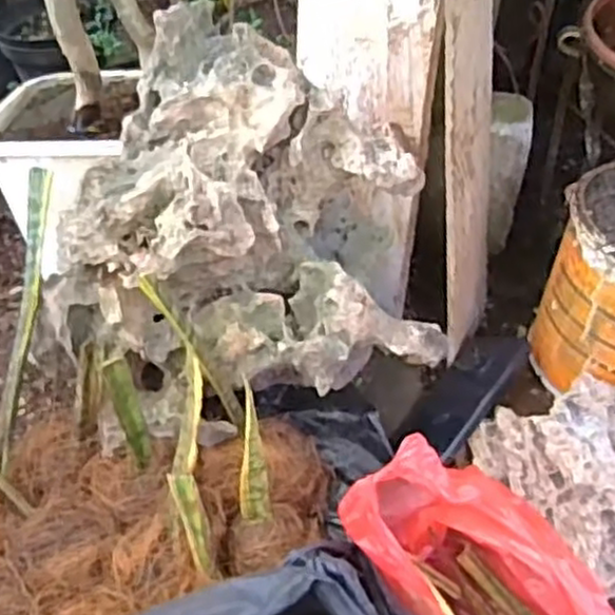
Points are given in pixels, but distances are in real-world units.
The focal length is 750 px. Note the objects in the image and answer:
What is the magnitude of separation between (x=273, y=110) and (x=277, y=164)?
0.239ft

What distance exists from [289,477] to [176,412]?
11.2 cm

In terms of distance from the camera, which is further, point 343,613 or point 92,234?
point 92,234

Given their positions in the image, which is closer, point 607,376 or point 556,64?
point 607,376

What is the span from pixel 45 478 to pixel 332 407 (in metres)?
0.272

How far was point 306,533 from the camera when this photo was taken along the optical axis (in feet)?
2.108

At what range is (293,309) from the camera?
2.220ft

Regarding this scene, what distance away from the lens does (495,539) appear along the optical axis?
0.583m

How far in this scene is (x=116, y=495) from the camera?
2.186 feet

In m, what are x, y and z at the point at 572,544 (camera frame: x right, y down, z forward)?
(0.203, 0.181, 0.619)

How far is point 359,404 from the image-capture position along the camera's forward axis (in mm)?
725

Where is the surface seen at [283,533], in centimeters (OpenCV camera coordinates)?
(-2.1, 18.1, 62.9)

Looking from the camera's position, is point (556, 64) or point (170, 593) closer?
point (170, 593)

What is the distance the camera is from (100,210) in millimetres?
591

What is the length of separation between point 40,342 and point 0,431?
0.289ft

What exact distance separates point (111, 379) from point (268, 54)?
12.07 inches

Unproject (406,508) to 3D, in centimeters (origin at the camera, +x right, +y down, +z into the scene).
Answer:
(7.9, 16.2, 63.8)

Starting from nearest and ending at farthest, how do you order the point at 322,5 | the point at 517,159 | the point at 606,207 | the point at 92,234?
the point at 92,234 < the point at 606,207 < the point at 322,5 < the point at 517,159

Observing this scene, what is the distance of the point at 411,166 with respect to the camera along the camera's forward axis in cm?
63.3

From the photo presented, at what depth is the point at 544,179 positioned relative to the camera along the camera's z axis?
1.033m

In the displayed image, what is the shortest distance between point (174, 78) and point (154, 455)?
332mm

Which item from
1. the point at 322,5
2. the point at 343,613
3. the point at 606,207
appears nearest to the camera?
the point at 343,613

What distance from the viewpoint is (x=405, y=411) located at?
2.511 ft
